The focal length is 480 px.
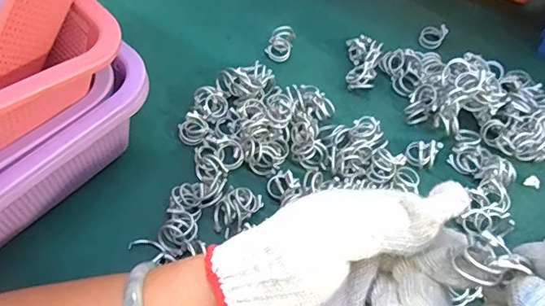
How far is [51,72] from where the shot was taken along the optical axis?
0.275m

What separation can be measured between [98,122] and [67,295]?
0.367 feet

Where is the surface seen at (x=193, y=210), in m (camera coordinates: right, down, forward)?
(-0.061, 0.044, 0.370)

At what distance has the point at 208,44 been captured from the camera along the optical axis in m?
0.495

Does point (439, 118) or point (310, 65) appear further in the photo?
point (310, 65)

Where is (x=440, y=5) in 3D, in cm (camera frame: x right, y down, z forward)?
(18.9, -16.6, 53.9)

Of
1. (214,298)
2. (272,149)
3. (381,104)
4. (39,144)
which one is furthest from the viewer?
(381,104)

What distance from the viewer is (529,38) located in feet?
1.665

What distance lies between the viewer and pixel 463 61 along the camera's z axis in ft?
1.334

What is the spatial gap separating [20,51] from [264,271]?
198 millimetres

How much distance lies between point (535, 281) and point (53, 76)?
26.4cm

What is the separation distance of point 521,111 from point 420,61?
9.8cm

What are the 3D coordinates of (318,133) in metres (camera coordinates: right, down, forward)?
(0.040, -0.017, 0.415)

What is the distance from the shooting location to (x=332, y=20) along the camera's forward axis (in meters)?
0.524

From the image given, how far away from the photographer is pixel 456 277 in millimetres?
233

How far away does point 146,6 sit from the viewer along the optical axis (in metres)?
0.513

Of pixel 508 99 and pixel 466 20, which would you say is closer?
pixel 508 99

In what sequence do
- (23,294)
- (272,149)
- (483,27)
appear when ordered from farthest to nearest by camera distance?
(483,27)
(272,149)
(23,294)

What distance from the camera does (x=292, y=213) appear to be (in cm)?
25.7

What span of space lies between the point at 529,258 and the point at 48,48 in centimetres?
30.4

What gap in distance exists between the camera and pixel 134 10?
1.673ft

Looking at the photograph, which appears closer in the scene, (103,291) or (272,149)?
(103,291)

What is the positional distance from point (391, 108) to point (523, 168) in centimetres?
12.2
